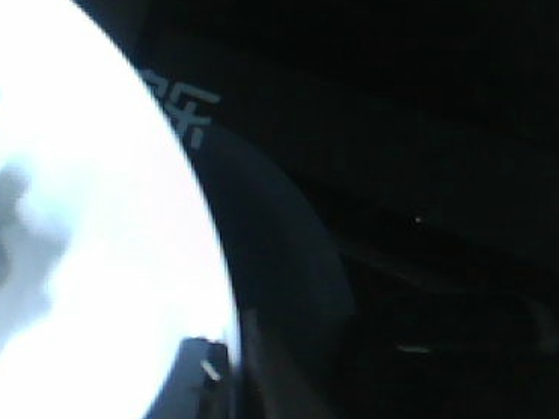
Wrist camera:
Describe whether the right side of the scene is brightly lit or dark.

The right side of the scene is dark.

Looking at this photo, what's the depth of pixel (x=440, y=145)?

172 mm.

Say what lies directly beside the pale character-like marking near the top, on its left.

the bright white curved shape

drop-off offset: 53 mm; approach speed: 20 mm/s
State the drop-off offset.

53 mm

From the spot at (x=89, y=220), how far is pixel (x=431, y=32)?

93 mm.

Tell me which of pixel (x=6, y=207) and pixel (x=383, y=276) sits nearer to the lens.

Pixel (x=6, y=207).

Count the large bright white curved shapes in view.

There is one large bright white curved shape.

